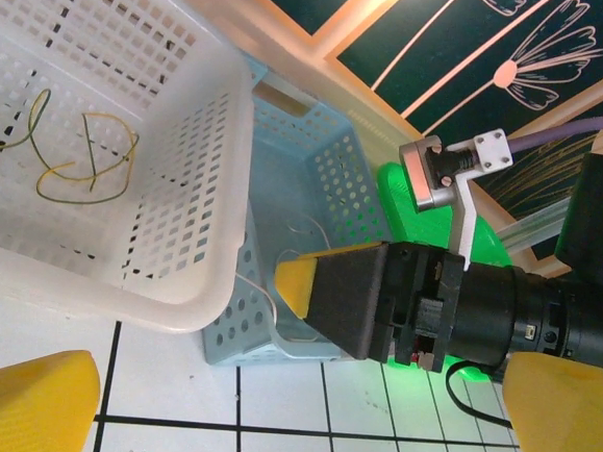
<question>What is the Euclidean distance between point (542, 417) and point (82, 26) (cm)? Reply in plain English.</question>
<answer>It comes to 37.2cm.</answer>
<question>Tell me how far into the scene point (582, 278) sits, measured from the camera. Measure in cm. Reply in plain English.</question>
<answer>I'd estimate 20.7cm.</answer>
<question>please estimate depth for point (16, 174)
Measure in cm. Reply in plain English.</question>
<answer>The camera is 26.1cm from point (16, 174).</answer>
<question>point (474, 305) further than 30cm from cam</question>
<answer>nope</answer>
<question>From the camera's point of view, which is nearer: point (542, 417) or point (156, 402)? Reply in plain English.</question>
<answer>Point (542, 417) is nearer.</answer>
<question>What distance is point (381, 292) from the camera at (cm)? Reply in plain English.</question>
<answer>The camera is 20.9cm from point (381, 292).</answer>
